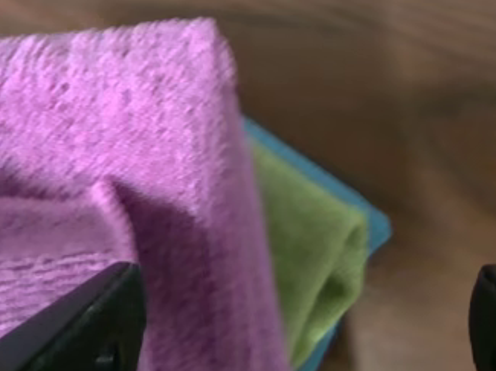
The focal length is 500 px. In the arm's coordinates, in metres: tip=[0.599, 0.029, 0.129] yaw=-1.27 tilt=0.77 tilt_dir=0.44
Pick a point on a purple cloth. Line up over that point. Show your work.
Purple cloth: pixel (29, 159)
Spot straight below the gripper: (331, 281)
Offset right in the picture ≈ -0.071 m
Offset up in the picture ≈ 0.029 m
Picture right, in the arm's axes = (cos(yaw), sin(yaw)) = (cos(-1.27), sin(-1.27)) = (0.296, -0.955)
Picture up, in the arm's axes = (-sin(yaw), cos(yaw)) = (0.955, 0.296)
Move = offset right × picture right + offset up × picture up = -0.071 × (0.296, -0.955) + 0.029 × (0.955, 0.296) = (0.007, 0.076) m
New position = tip + move = (0.599, 0.029) + (0.007, 0.076) = (0.606, 0.105) m
Length of the move = √(0.007² + 0.076²) = 0.076 m
Lined up already (within 0.02 m)? 0.076 ≥ 0.02, so no
